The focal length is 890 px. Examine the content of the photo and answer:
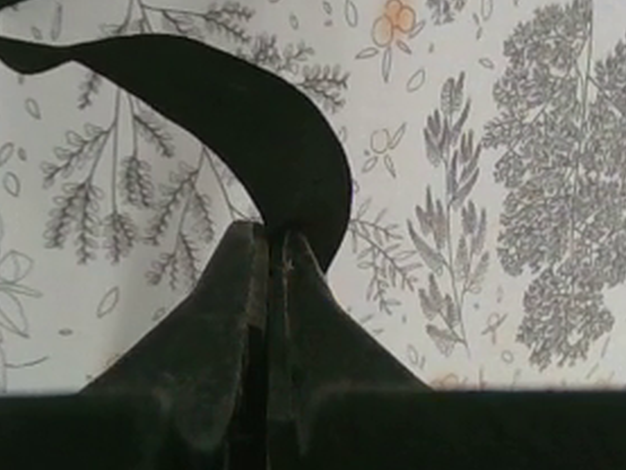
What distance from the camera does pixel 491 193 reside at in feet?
1.104

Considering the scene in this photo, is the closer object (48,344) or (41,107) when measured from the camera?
(41,107)

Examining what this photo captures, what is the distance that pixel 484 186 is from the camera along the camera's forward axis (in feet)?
1.094

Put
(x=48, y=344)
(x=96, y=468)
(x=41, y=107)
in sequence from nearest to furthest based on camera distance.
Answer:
(x=96, y=468) → (x=41, y=107) → (x=48, y=344)

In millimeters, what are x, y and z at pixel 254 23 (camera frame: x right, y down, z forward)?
(-18, -64, 261)

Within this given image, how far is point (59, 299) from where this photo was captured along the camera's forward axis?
25.4 centimetres

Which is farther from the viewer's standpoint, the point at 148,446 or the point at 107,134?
the point at 107,134

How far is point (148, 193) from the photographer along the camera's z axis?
25.9 centimetres

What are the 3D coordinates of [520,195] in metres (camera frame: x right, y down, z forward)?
(0.080, -0.016, 0.345)

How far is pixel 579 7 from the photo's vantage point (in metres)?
0.334

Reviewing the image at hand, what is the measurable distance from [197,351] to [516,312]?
0.288 meters

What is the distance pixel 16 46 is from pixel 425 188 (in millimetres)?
154

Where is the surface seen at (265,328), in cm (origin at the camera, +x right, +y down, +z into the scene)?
(-0.5, 1.0, 10.0)

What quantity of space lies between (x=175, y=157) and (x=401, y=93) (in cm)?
8.5

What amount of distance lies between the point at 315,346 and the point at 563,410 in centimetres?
6.0

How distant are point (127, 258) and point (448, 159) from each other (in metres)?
0.123

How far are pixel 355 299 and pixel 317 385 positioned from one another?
233 mm

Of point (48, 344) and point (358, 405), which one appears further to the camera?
point (48, 344)

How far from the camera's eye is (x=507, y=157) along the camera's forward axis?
1.101 ft

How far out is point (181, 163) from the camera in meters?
0.263

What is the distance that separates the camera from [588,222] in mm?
372

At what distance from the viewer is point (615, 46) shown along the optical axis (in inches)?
13.79

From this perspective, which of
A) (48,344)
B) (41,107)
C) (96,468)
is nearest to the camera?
(96,468)
